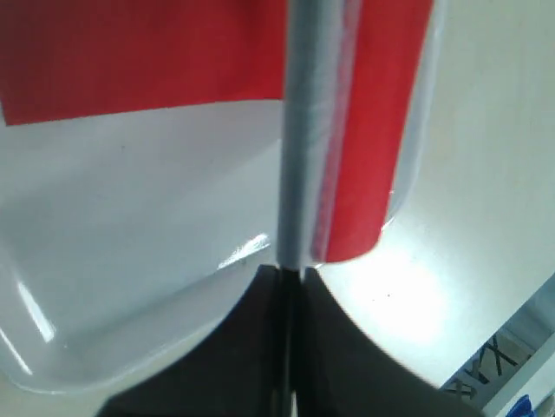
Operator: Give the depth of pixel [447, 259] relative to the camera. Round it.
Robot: 35cm.
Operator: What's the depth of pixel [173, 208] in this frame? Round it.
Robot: 16cm.
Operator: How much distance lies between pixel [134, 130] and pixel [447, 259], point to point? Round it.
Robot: 29cm.
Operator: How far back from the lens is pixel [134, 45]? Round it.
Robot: 12cm.
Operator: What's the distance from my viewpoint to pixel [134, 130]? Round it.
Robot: 14cm.
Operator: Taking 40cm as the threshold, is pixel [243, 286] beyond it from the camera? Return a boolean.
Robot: False
